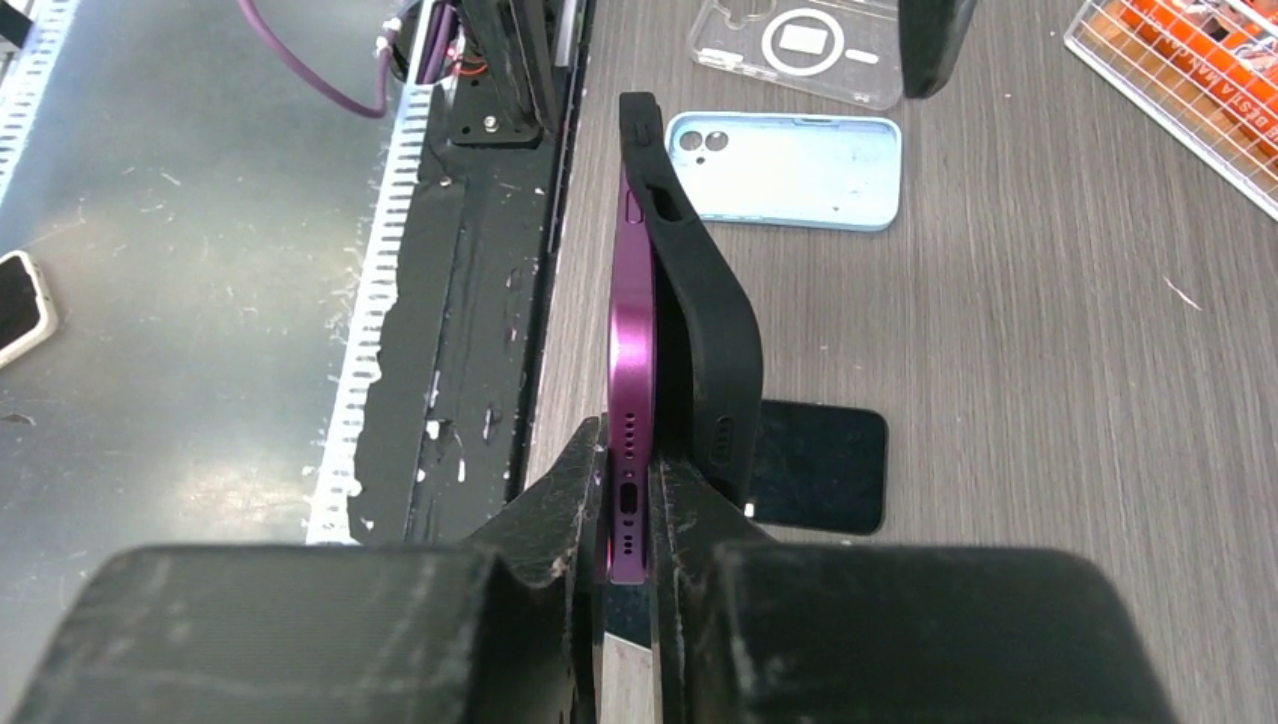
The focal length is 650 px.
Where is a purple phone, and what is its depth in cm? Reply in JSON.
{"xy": [632, 308], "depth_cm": 11.2}
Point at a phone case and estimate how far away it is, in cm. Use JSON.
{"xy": [810, 46], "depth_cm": 45.2}
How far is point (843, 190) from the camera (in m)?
0.416
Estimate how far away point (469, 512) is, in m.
0.400
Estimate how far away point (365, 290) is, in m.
0.451
